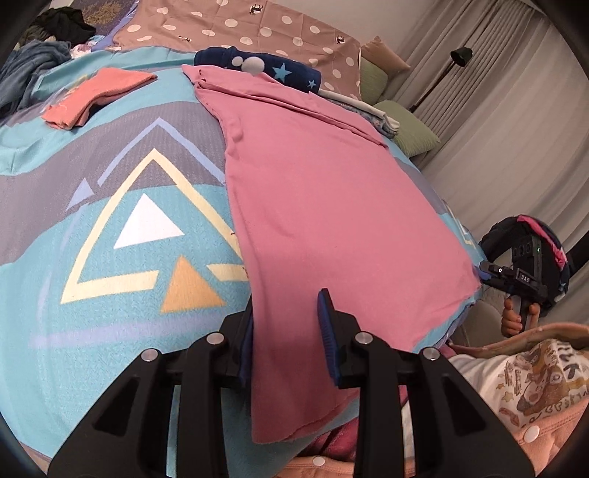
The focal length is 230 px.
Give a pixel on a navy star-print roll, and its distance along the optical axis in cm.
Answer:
(264,68), 47.2 cm

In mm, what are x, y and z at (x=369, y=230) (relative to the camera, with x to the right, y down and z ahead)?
(72, -9, 200)

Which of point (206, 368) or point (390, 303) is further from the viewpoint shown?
point (390, 303)

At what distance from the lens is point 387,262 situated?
0.593 feet

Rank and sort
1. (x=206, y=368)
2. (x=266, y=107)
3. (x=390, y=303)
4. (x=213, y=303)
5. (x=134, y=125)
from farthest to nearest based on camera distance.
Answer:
(x=266, y=107), (x=134, y=125), (x=390, y=303), (x=213, y=303), (x=206, y=368)

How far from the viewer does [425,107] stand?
122.3 cm

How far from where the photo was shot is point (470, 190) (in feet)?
3.55

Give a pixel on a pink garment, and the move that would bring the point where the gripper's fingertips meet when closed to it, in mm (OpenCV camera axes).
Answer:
[324,206], offset (28, -63, 59)

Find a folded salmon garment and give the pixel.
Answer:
(92, 92)

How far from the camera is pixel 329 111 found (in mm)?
409

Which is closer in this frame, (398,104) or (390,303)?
(390,303)

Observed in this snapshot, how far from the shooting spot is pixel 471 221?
1106 millimetres

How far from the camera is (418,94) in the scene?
4.154ft

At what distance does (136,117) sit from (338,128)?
0.33 m

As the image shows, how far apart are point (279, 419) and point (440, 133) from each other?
1683mm

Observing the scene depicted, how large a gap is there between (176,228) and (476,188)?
1.56m

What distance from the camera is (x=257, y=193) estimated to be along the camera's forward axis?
0.16m

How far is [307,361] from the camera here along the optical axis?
0.11 m

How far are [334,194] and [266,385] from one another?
0.17 m

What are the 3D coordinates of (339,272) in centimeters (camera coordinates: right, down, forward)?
(3.2, 2.2, 15.0)
